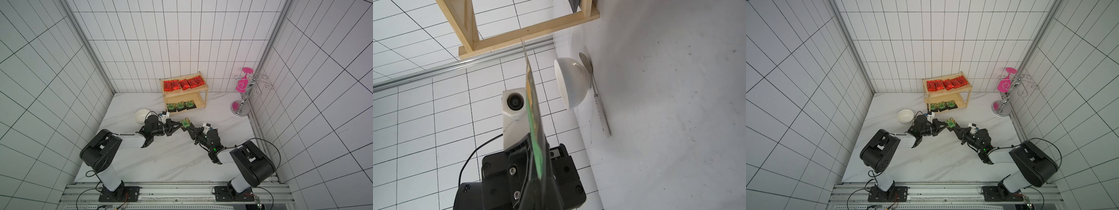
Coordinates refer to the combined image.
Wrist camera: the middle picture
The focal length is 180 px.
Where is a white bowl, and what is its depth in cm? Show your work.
Location: (571, 83)
Opposite edges: (568, 57), (579, 103)
Apparent size = sqrt((579 - 568)**2 + (103 - 57)**2) = 47 px
True size ~ 10.2 cm
Distance from the camera = focal length * true size / apparent size = 180 * 10.2 / 47 = 39.1 cm
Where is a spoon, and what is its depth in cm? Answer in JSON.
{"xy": [598, 103], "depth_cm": 38.7}
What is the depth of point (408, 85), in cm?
84.8
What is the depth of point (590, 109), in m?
0.485
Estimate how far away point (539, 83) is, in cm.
82.3
